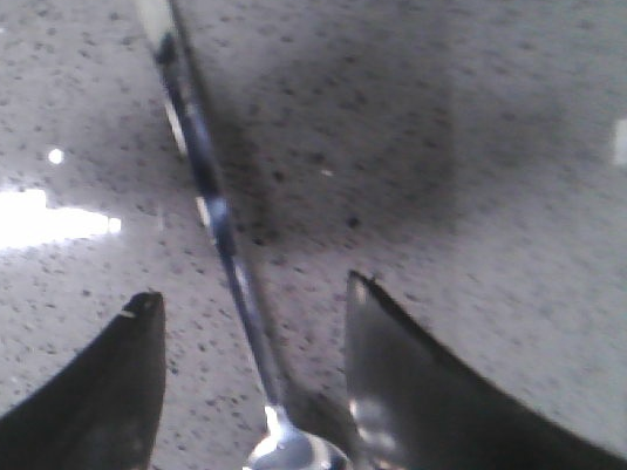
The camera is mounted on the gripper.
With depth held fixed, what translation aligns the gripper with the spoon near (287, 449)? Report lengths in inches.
0.4 inches right, 3.1 inches down

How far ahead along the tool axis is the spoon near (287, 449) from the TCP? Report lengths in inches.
1.9 inches

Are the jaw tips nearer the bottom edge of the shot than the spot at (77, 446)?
no

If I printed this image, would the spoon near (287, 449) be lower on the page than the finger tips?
yes

